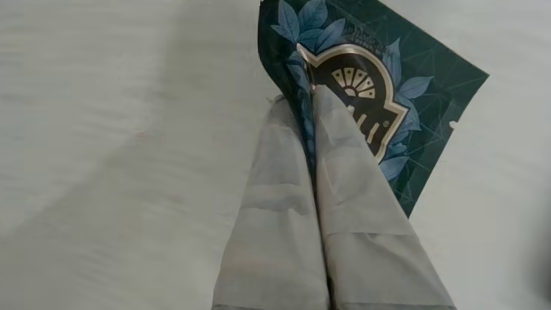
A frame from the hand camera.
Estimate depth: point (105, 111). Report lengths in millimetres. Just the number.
151
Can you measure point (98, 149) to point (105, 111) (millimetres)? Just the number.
13
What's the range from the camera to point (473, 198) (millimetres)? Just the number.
191
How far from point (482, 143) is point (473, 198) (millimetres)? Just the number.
22
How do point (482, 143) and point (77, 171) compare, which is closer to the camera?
point (77, 171)
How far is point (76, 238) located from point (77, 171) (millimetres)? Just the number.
23
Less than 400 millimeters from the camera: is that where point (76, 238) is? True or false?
true
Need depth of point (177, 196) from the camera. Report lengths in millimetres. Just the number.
163
